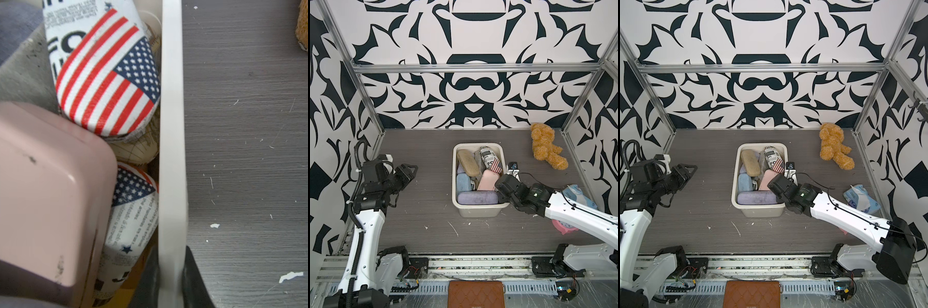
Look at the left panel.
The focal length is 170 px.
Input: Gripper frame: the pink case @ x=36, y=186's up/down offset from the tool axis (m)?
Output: 0.042 meters up.
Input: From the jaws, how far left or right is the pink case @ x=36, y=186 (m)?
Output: 0.061 meters to the left.
